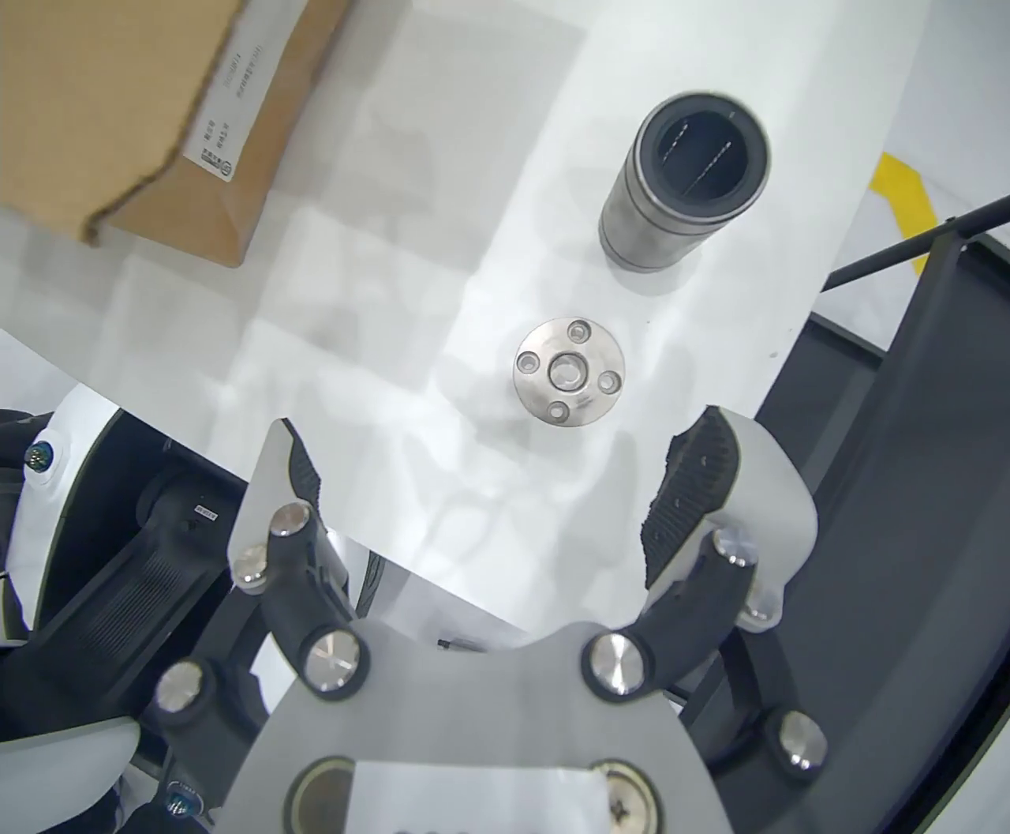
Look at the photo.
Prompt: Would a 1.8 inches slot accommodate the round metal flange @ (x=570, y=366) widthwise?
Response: Nope

